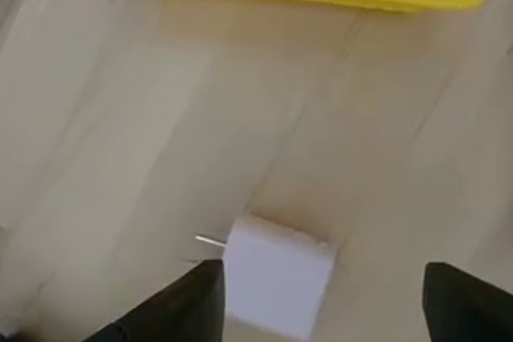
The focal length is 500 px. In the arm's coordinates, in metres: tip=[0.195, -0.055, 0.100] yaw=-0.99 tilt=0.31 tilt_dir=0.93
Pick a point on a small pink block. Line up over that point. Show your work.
Small pink block: at (280, 276)
Going straight down, the gripper lands at: (316, 223)
Offset right in the picture ≈ -0.014 m
Offset up in the picture ≈ -0.020 m
Picture right, in the arm's axes = (cos(yaw), sin(yaw)) = (cos(-0.99), sin(-0.99)) = (0.549, -0.836)
Picture up, in the arm's axes = (-sin(yaw), cos(yaw)) = (0.836, 0.549)
Move = offset right × picture right + offset up × picture up = -0.014 × (0.549, -0.836) + (-0.020) × (0.836, 0.549) = (-0.024, 0.001) m
Target = tip + move = (0.195, -0.055) + (-0.024, 0.001) = (0.171, -0.054) m
Length of the move = √((-0.024)² + 0.001²) = 0.024 m
Lined up before the move (within 0.02 m)? 0.024 ≥ 0.02, so no
